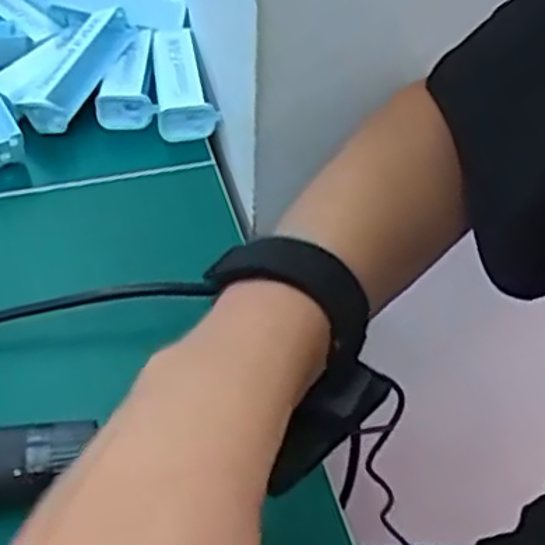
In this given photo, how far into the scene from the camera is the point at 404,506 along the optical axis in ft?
2.584

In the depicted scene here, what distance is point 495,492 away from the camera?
792 mm

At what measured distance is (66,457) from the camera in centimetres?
36.4

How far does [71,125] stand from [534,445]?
50.5 centimetres

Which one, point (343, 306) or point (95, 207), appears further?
point (95, 207)

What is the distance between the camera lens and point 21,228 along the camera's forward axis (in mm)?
553

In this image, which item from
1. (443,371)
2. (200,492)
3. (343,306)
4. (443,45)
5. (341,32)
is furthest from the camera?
(443,371)

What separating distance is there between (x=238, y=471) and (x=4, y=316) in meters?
0.220

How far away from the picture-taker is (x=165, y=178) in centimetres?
54.9

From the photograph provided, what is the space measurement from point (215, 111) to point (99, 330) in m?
0.182

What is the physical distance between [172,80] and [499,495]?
0.487m

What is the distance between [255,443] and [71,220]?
333 mm

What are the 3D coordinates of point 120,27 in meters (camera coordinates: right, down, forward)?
(-0.110, -0.178, 0.589)

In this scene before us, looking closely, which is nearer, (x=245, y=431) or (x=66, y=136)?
(x=245, y=431)

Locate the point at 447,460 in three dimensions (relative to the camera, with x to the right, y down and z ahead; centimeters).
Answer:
(15.7, 16.7, 78.2)

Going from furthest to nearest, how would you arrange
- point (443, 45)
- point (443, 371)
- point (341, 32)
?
point (443, 371) > point (443, 45) > point (341, 32)

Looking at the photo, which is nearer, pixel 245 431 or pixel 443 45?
pixel 245 431

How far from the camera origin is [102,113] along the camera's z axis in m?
0.567

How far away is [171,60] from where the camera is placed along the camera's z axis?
0.585 m

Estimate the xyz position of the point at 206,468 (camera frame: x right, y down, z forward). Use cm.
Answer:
(-2.0, 5.9, 25.9)

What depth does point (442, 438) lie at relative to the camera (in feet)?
2.555

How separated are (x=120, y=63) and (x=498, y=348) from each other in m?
0.414

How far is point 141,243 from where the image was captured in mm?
594
